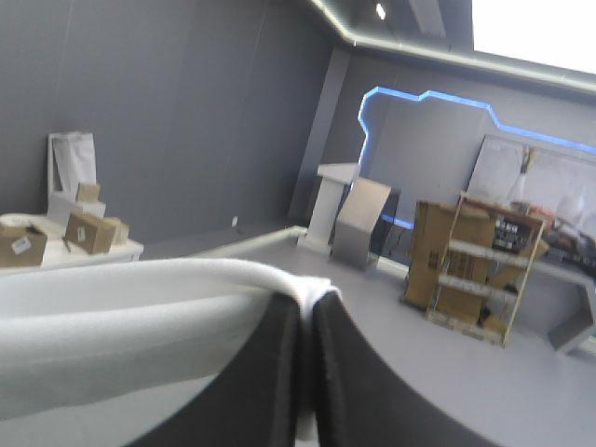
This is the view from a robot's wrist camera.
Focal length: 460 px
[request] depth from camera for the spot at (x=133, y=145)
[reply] Approximately 318.0 centimeters.
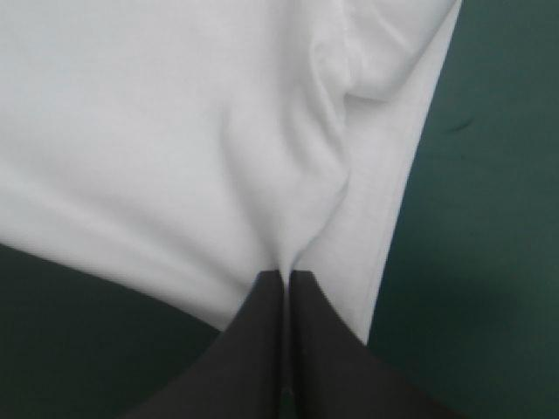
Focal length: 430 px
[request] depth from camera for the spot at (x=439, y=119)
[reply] Approximately 14.5 centimeters.
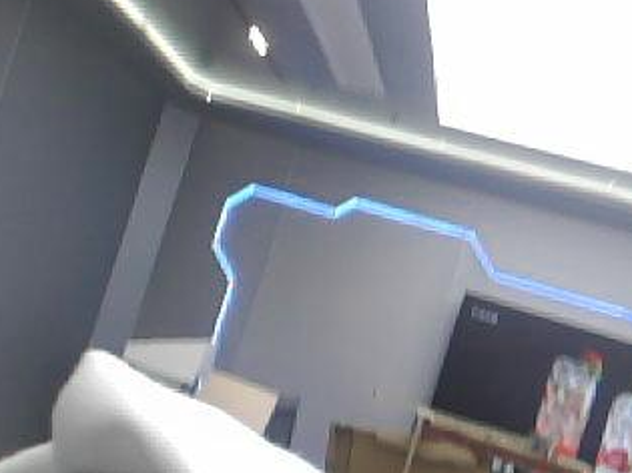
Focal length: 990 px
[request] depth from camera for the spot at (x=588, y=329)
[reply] Approximately 512.7 centimeters.
